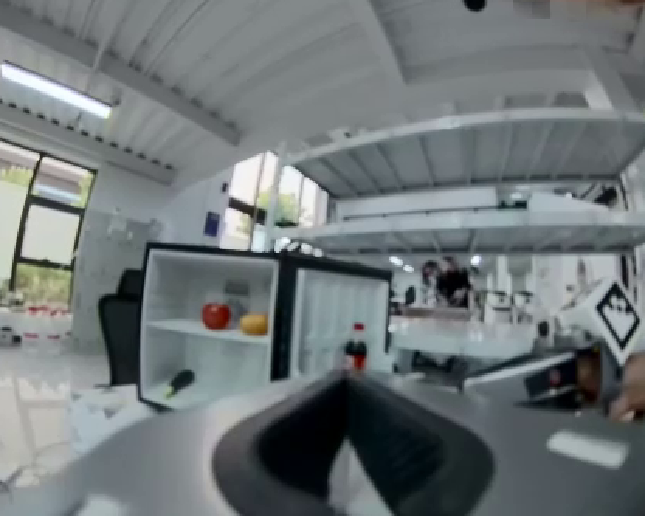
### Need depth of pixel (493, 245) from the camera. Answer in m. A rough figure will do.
1.0

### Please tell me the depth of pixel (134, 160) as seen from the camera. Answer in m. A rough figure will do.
3.0

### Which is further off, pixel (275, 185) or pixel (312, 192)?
pixel (312, 192)

